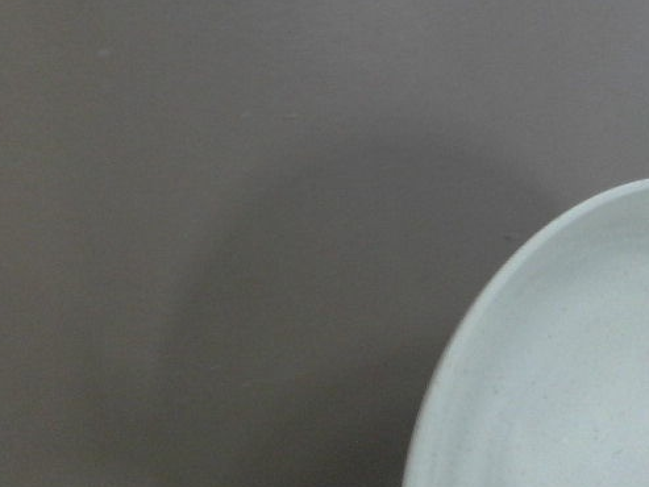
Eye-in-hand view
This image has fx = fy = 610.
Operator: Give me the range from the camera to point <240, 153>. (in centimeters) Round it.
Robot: About 22 cm.
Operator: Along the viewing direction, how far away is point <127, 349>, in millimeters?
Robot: About 196 mm.
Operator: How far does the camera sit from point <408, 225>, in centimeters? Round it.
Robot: About 24 cm.
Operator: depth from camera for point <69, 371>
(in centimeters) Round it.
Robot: About 19 cm.
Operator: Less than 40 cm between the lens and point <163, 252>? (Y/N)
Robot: Y.
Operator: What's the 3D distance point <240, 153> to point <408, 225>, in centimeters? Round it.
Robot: About 7 cm.
